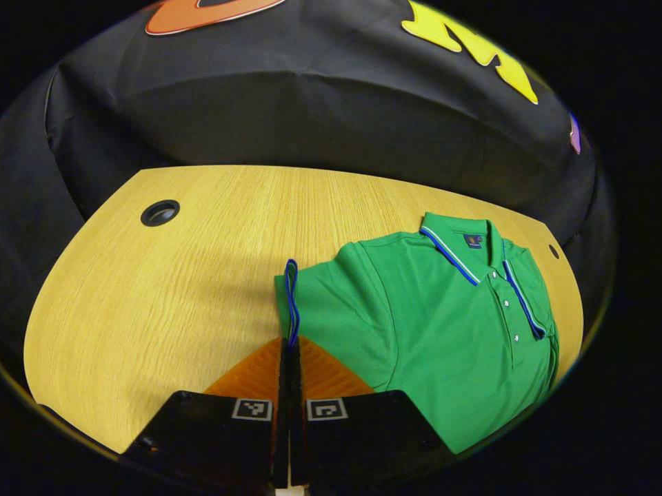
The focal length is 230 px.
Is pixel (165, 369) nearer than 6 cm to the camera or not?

No

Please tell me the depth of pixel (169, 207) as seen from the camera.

22 cm

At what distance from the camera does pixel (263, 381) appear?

8 cm

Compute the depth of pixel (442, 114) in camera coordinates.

26 cm

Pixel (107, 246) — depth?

15 cm

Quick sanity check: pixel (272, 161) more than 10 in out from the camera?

Yes

